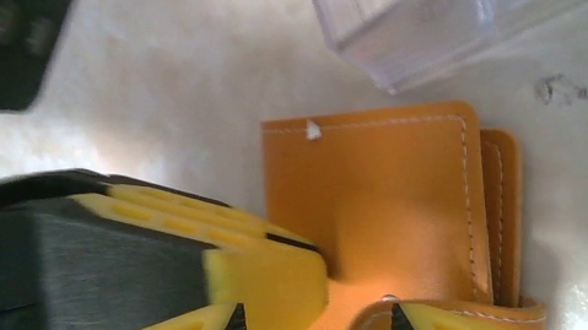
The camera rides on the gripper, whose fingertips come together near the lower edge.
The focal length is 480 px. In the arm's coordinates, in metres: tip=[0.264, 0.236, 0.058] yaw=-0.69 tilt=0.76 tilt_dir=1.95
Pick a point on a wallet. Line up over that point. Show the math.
Wallet: pixel (405, 194)
Spot straight below the gripper: (407, 275)
Error right in the image ≈ -0.001 m
Error up in the image ≈ 0.020 m
Image right, in the arm's axes = (cos(yaw), sin(yaw)) = (cos(-0.69), sin(-0.69)) = (0.771, -0.637)
Image up, in the arm's axes = (-sin(yaw), cos(yaw)) = (0.637, 0.771)
Move = error right * image right + error up * image up = -0.001 * (0.771, -0.637) + 0.020 * (0.637, 0.771) = (0.012, 0.016) m
Goal = tip + move = (0.264, 0.236) + (0.012, 0.016) = (0.276, 0.252) m
Distance to move = sqrt(0.012^2 + 0.016^2) = 0.02000 m
Already lined up (within 0.02 m)? 0.02000 >= 0.02, so no
